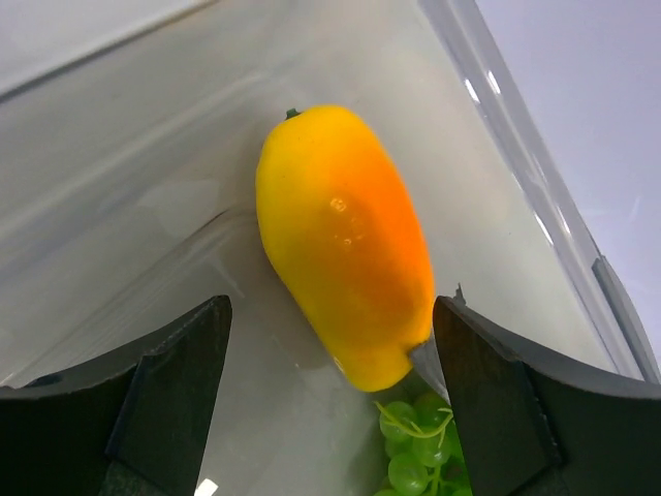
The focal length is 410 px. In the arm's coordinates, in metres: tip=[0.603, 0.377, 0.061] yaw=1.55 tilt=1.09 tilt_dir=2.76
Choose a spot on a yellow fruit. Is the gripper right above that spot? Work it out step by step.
Yellow fruit: pixel (343, 238)
Going straight down, the gripper lands at: (329, 305)
Offset right in the image ≈ -0.002 m
Offset up in the image ≈ 0.023 m
Image right, in the arm's axes = (cos(yaw), sin(yaw)) = (cos(1.55), sin(1.55)) = (0.021, 1.000)
Image up, in the arm's axes = (-sin(yaw), cos(yaw)) = (-1.000, 0.021)
Move = offset right × image right + offset up × image up = -0.002 × (0.021, 1.000) + 0.023 × (-1.000, 0.021) = (-0.023, -0.002) m
Target = tip + move = (0.603, 0.377) + (-0.023, -0.002) = (0.580, 0.375) m
Length of the move = √((-0.023)² + (-0.002)²) = 0.023 m
Lined up (within 0.02 m)? 0.023 ≥ 0.02, so no
